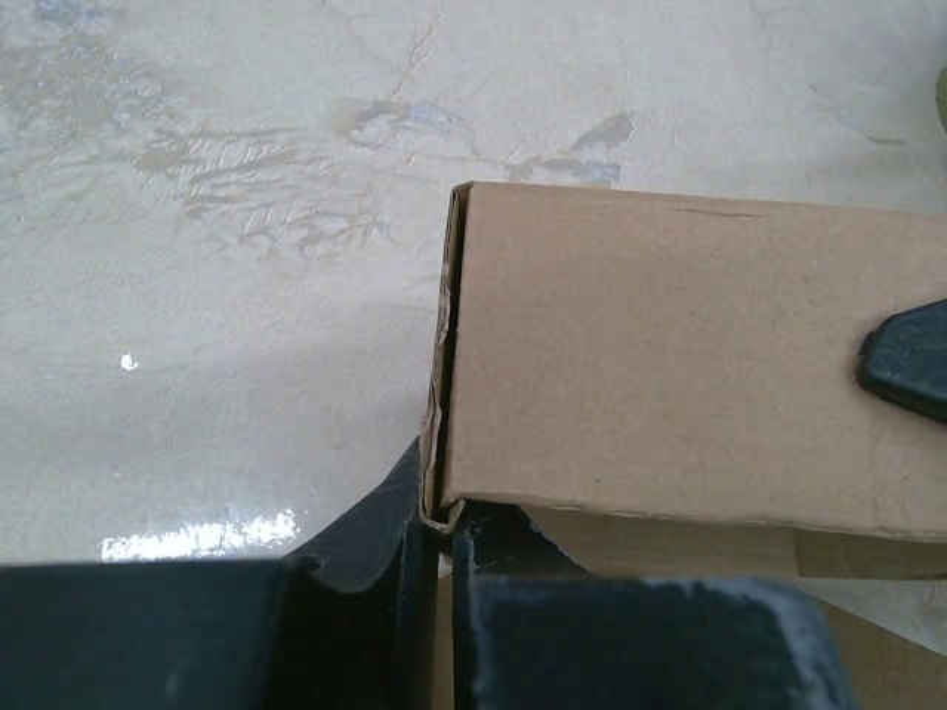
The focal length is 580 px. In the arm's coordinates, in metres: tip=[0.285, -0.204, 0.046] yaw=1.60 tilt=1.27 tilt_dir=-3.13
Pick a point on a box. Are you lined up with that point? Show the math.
Box: at (642, 383)
Going straight down, the gripper lands at: (451, 454)
Gap right in the image ≈ 0.029 m
Gap up in the image ≈ -0.004 m
Image right, in the arm's axes = (cos(yaw), sin(yaw)) = (cos(1.60), sin(1.60)) = (-0.029, 1.000)
Image up, in the arm's axes = (-sin(yaw), cos(yaw)) = (-1.000, -0.029)
Move = gap right · image right + gap up · image up = 0.029 · (-0.029, 1.000) + (-0.004) · (-1.000, -0.029) = (0.003, 0.029) m
Target = tip + move = (0.285, -0.204) + (0.003, 0.029) = (0.288, -0.175) m
Length of the move = √(0.003² + 0.029²) = 0.029 m
Lined up (within 0.02 m)? 0.029 ≥ 0.02, so no
